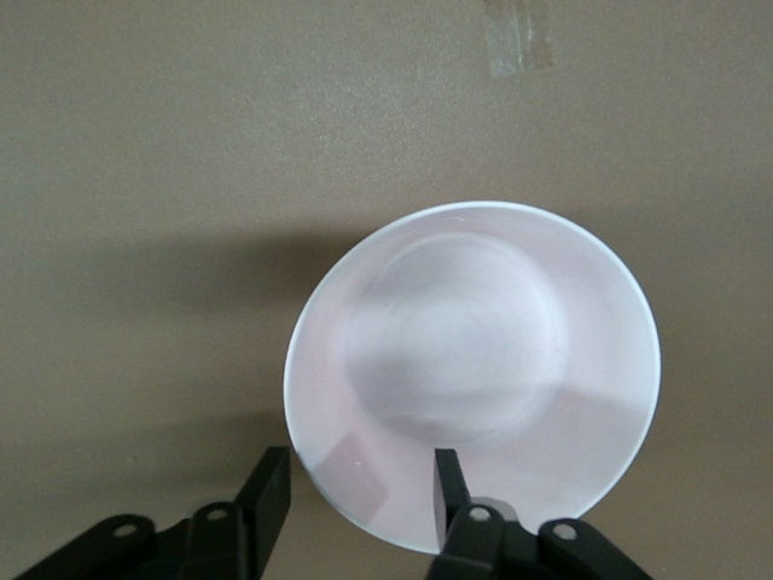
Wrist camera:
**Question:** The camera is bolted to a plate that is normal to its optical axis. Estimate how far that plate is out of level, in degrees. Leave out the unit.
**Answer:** 13

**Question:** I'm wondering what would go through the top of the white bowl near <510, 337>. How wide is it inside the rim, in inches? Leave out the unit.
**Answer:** 5

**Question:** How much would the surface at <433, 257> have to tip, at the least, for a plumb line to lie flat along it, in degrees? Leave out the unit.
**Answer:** 87

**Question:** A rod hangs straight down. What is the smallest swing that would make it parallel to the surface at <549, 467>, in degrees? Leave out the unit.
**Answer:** 28

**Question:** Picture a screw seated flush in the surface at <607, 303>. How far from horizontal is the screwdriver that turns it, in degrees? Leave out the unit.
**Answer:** 21

